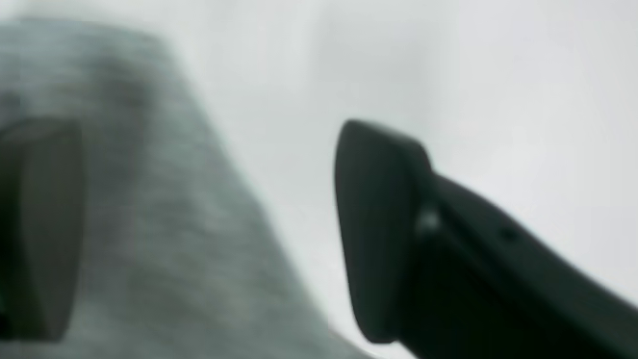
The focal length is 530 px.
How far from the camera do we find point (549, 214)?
25.9cm

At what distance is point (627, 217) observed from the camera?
271 millimetres

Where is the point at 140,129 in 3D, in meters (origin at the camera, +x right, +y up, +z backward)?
(-0.070, 0.020, -0.198)

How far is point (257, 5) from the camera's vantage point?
0.217 m

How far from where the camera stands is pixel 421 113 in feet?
0.784

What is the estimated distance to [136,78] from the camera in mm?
199

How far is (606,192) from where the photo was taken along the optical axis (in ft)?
0.881

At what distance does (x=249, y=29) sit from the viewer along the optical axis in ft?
0.709

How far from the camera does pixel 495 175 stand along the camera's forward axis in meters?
0.251

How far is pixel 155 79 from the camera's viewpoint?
202 millimetres
